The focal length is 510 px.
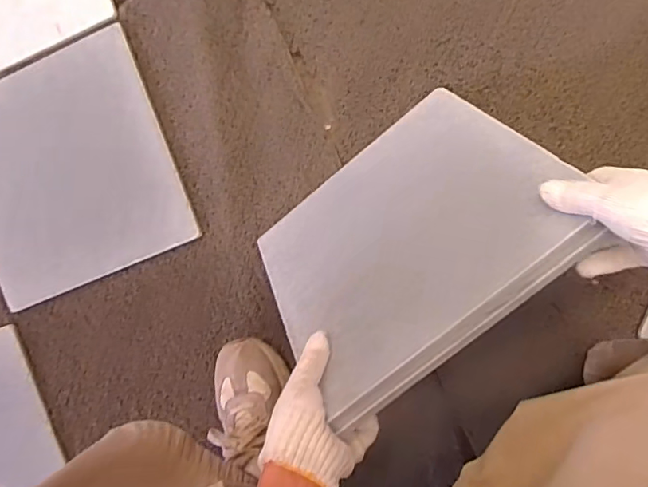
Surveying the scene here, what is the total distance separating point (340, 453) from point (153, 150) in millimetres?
467

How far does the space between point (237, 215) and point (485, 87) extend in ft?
1.159

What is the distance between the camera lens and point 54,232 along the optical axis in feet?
2.407

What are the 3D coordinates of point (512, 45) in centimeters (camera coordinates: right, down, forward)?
(22.8, -23.8, 60.4)

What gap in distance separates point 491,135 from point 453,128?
0.057m

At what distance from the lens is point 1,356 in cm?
78.8

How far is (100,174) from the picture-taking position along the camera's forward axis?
0.713m

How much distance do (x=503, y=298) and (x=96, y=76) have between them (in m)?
0.596

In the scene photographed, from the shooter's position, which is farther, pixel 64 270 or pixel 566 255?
pixel 64 270

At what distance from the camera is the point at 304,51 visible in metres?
0.654

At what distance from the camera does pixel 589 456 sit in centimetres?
39.6

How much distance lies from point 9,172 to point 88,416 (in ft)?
1.188

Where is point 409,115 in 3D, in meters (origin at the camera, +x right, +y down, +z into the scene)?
(0.106, -0.158, 0.624)

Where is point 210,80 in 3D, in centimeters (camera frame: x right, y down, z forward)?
(-14.7, -21.2, 66.5)

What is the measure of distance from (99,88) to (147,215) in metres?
0.179

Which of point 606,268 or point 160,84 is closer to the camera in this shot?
point 606,268

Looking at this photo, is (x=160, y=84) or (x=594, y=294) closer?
(x=594, y=294)

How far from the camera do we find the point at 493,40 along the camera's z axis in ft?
1.988

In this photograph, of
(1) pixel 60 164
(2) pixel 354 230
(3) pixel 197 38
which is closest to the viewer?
(2) pixel 354 230

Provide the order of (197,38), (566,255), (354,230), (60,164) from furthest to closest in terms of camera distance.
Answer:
(60,164) → (197,38) → (354,230) → (566,255)

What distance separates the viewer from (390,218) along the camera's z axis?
54.8 centimetres

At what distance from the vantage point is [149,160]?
0.686 meters

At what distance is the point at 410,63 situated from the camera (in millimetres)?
627
